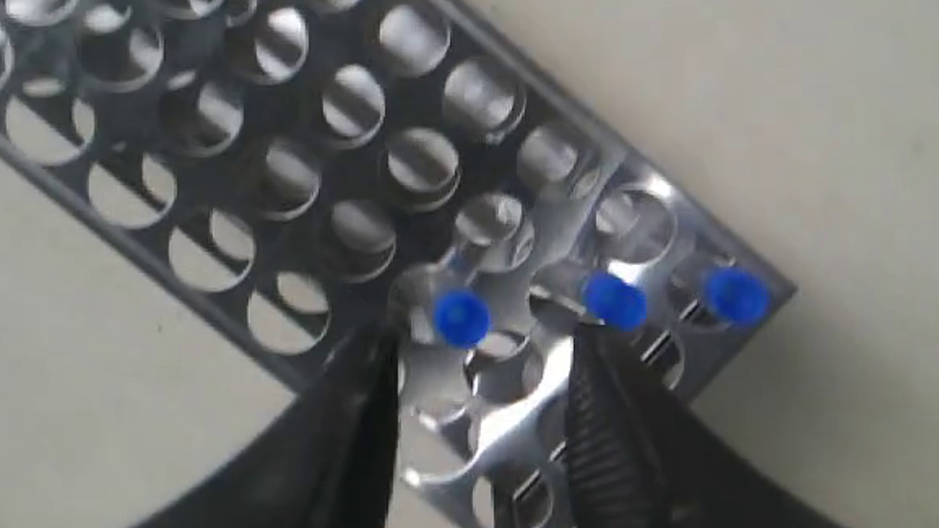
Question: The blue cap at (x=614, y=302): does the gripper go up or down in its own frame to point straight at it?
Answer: down

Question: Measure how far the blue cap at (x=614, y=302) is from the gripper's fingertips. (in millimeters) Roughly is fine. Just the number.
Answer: 78

